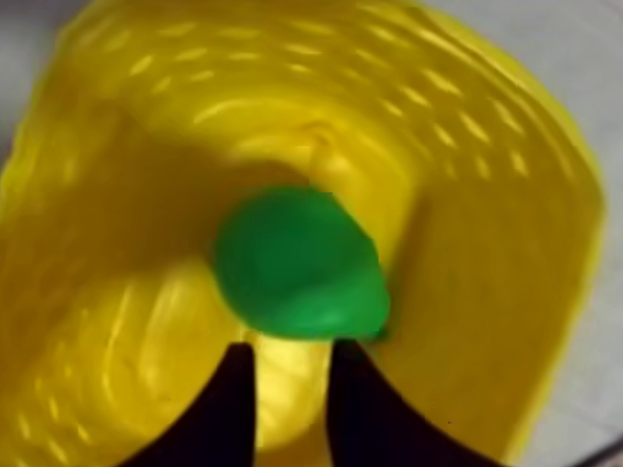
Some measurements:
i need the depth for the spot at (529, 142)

~18.8cm

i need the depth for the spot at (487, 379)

~19.9cm

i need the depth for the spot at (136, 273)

~25.5cm

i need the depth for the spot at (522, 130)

~18.7cm

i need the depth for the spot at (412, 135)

~25.4cm

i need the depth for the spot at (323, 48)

~20.9cm

